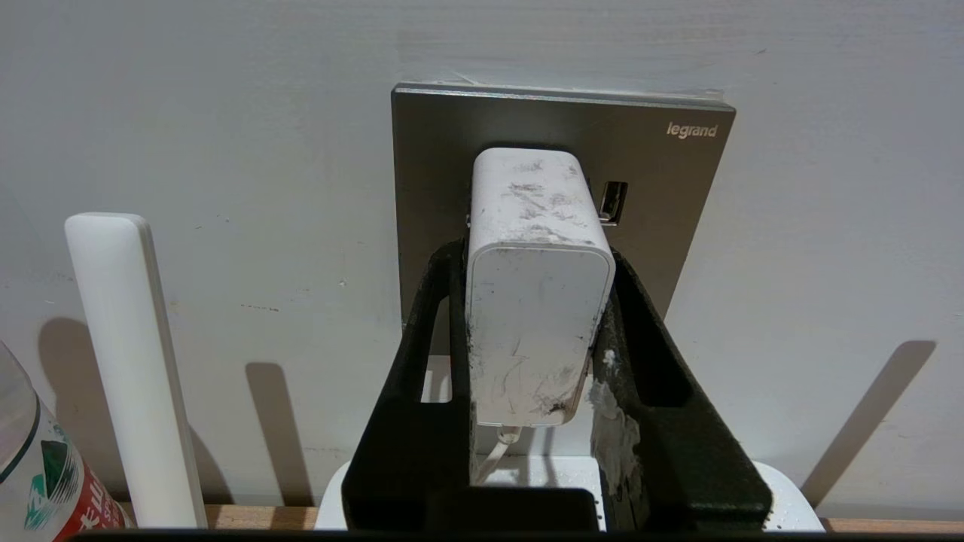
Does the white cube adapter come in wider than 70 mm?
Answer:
nope
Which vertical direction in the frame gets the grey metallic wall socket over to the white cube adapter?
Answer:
down
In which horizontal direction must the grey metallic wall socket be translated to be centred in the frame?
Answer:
left
